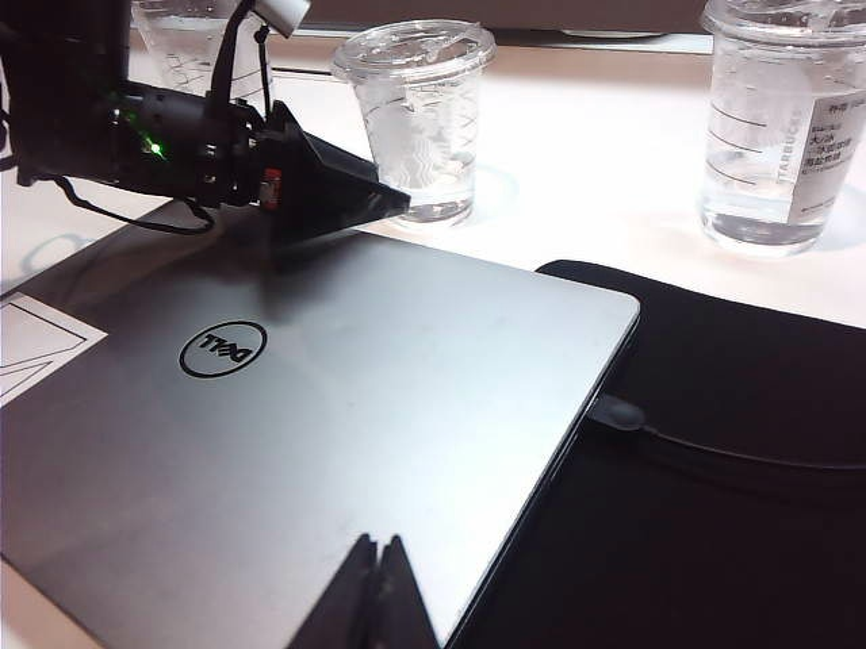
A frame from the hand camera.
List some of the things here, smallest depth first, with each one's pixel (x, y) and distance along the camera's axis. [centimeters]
black mat: [639, 540]; 21.0 cm
silver Dell laptop: [199, 433]; 25.0 cm
clear plastic cup: [788, 92]; 28.7 cm
white paper sheet: [37, 340]; 31.2 cm
clear plastic cup: [416, 84]; 33.4 cm

